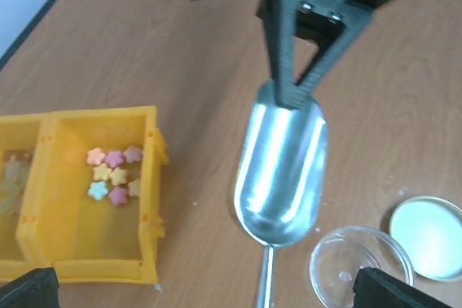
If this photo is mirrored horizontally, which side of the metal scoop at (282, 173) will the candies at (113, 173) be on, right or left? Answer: right
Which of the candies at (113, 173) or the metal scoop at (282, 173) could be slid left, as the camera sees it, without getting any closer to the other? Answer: the candies
